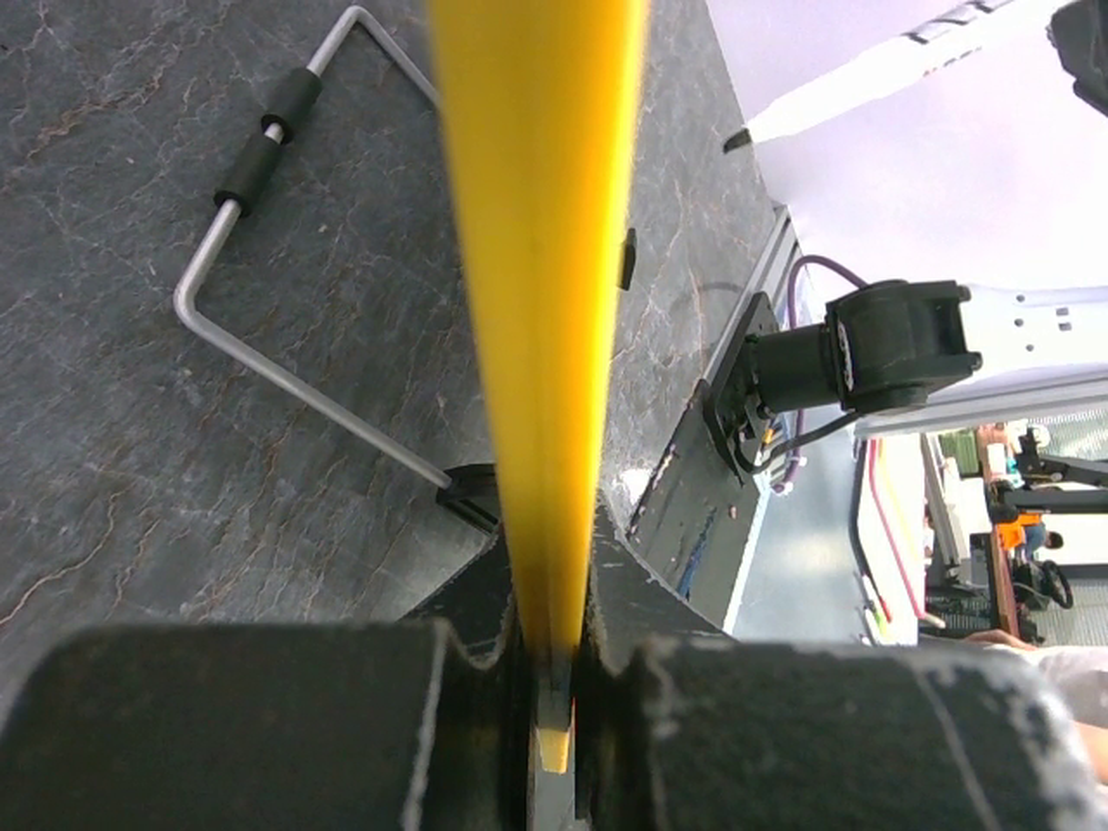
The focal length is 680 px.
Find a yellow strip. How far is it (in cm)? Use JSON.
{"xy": [537, 77], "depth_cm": 3.6}
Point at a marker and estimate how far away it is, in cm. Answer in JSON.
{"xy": [972, 26], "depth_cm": 14.2}
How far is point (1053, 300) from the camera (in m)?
0.441
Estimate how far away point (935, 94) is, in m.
0.639
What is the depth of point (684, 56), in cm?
56.3
